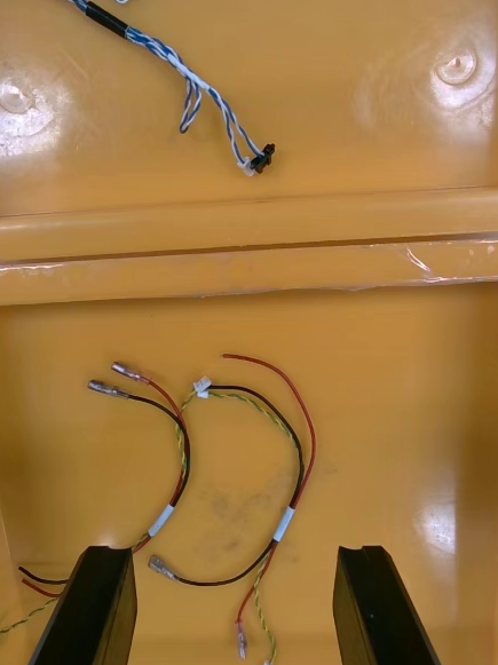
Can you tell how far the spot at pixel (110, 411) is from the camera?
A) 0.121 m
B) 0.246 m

B

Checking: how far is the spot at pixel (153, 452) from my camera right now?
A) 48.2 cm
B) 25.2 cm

B

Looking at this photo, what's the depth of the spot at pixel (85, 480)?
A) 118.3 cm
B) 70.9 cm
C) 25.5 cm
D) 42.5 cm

C

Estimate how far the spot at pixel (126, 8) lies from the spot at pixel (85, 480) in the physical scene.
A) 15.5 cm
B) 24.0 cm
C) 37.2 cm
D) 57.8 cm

B

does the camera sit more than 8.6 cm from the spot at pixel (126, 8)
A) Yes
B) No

A

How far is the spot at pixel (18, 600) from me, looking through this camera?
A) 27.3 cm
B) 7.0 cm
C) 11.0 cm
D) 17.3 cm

A

